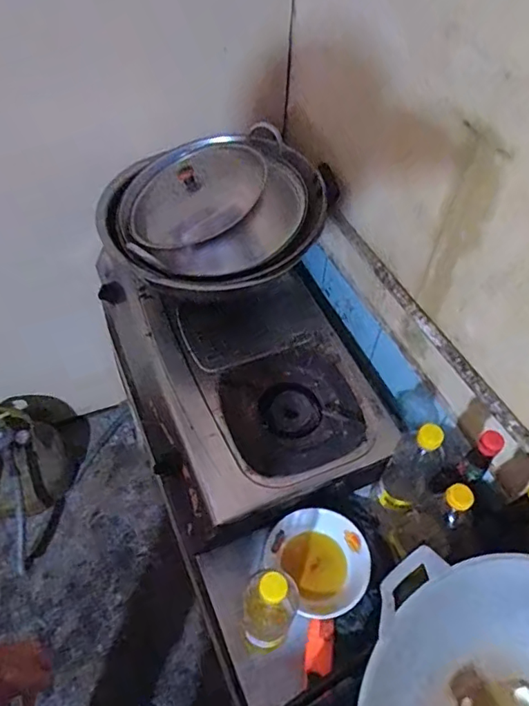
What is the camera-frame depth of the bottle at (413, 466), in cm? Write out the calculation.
Edges: (437, 424), (387, 508)
Actual size across the line of sight: about 14.7 cm
Size in the image = sqrt((437 - 387)^2 + (508 - 424)^2) = 98 px
Focal length: about 530 px
Distance from the camera = focal length * actual size / size in the image = 530 * 14.7 / 98 = 79.5 cm
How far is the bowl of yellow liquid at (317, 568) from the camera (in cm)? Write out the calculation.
Edges: (317, 508), (317, 619)
Actual size across the line of sight: about 17.3 cm
Size in the image = 619 - 508 = 111 px
Distance from the camera = focal length * actual size / size in the image = 530 * 17.3 / 111 = 82.6 cm
